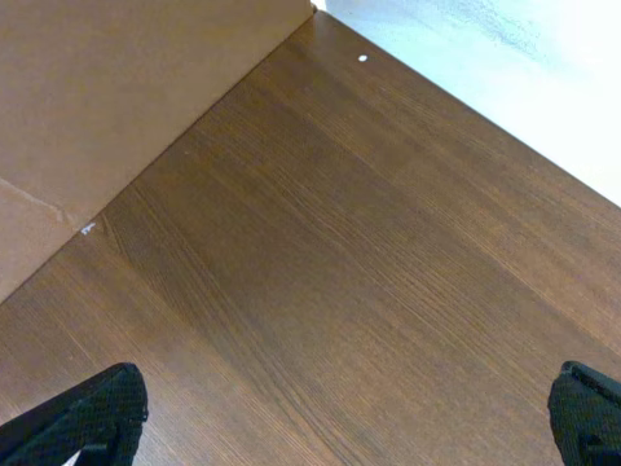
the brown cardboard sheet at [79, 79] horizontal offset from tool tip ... left by 26.1 centimeters
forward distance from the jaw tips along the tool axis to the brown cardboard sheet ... 34.5 centimeters
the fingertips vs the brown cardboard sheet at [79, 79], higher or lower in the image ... lower
